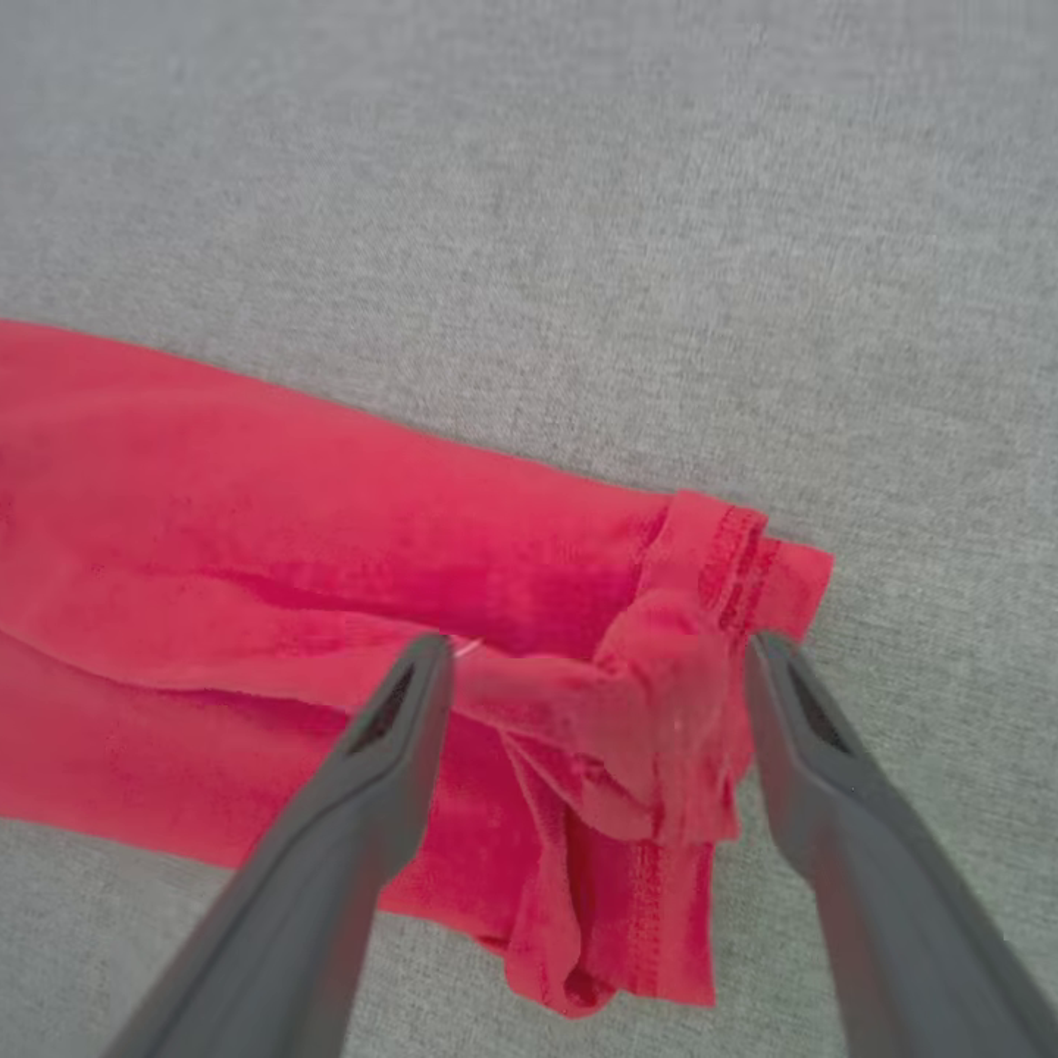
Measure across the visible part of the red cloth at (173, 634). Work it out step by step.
Real size ≈ 12.3 cm
Opposite edges: (120, 839), (242, 377)
Apparent size = √((242 - 120)² + (839 - 377)²) = 478 px
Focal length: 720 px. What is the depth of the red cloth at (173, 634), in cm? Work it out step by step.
Distance from the camera = focal length · real size / apparent size = 720 · 12.3 / 478 = 18.5 cm
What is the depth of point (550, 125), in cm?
21.7
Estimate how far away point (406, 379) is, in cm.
20.0
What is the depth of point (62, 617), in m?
0.184
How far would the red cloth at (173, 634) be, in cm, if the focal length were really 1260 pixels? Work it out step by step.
Distance from the camera = focal length · real size / apparent size = 1260 · 12.3 / 478 = 32.4 cm
